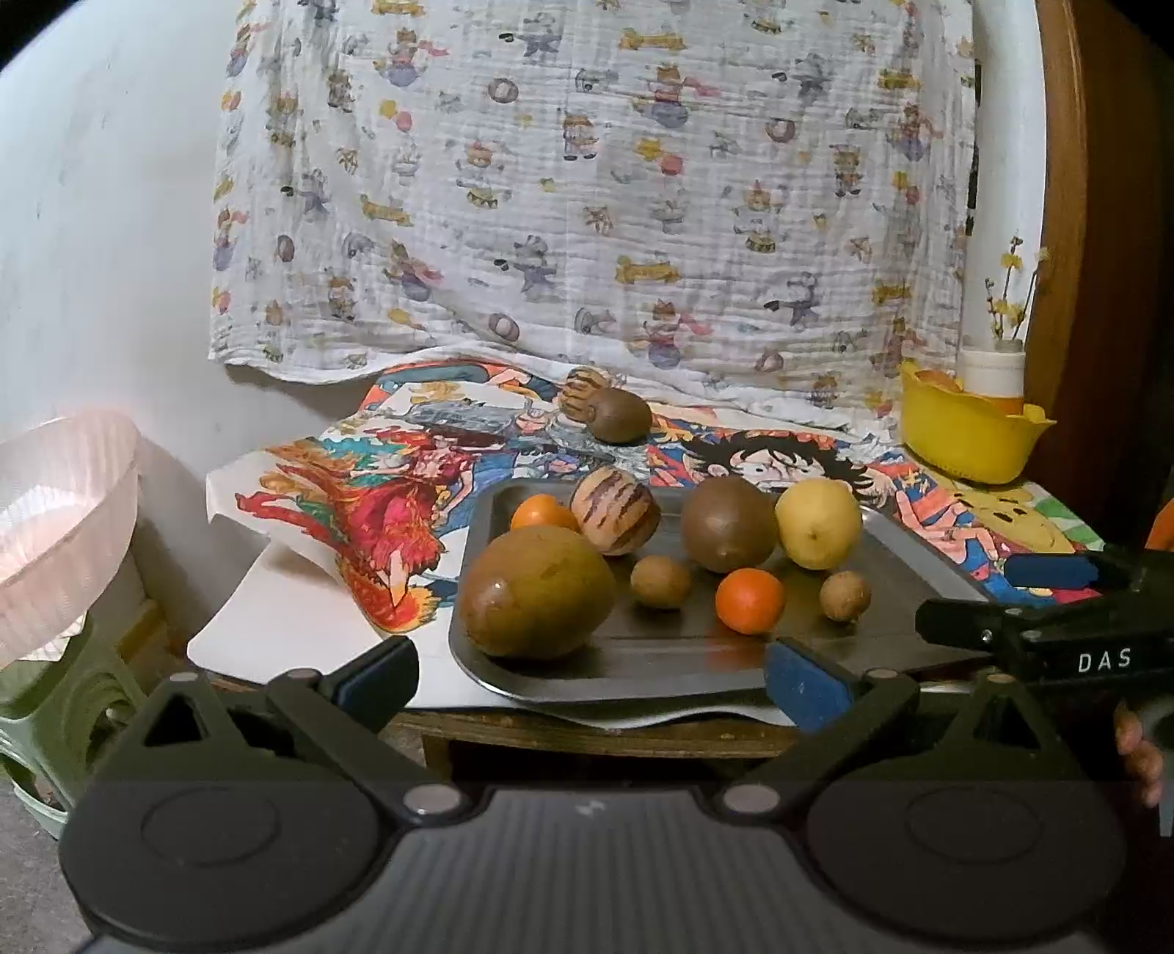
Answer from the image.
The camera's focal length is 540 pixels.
[request] If the image were mirrored left-to-right, which side would the striped fruit at pixel column 582, row 389 be on relative to the yellow lemon at pixel column 819, row 525, right or left?
[reply] Right.
[request] If this photo were mirrored left to right, would the part of the yellow bowl at pixel column 968, row 433 end up on the left half?
[reply] Yes.
[request] If the robot visits the brown kiwi at pixel column 728, row 522 first and then the big brown-green mango at pixel column 538, row 591, which way does it travel between them, right or left?
[reply] Left.
[request] Pulled directly away from the camera, would the yellow lemon at pixel column 819, row 525 lead the way ahead of the big brown-green mango at pixel column 538, row 591?
[reply] Yes.
[request] After a horizontal mirror of the image, is the yellow lemon at pixel column 819, row 525 found to the left or right of the striped fruit at pixel column 582, row 389?
[reply] Left.
